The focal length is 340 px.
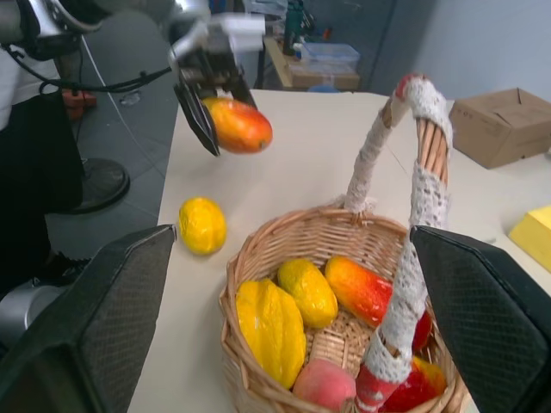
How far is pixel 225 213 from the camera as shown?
44.4cm

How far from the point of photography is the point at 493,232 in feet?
1.58

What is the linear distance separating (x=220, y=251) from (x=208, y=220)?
46mm

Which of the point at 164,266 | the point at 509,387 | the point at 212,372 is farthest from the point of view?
the point at 212,372

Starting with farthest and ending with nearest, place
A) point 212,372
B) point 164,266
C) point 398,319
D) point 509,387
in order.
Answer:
point 212,372
point 398,319
point 164,266
point 509,387

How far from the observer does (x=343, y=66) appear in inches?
40.20

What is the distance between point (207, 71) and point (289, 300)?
0.22m

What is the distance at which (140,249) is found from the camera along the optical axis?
77mm

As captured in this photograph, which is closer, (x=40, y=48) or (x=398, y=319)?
(x=398, y=319)

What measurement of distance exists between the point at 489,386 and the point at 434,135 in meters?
0.12

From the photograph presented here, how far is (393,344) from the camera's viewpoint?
148 mm

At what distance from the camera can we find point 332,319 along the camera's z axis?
0.31m

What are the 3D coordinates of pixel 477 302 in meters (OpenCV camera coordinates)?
(0.043, 0.020, 0.071)

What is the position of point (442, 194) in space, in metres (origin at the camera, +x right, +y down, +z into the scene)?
(0.075, -0.005, 0.150)

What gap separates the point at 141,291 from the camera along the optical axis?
0.07 meters

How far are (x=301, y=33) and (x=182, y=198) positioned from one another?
82.1cm

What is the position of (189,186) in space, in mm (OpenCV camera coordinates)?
(-116, -27, 479)

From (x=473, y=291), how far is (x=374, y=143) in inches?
8.16

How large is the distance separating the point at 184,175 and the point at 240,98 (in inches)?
7.31

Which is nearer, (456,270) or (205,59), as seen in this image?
(456,270)

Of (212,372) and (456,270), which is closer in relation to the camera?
(456,270)

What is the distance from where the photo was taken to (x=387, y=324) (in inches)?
5.90

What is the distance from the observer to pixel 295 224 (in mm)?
315
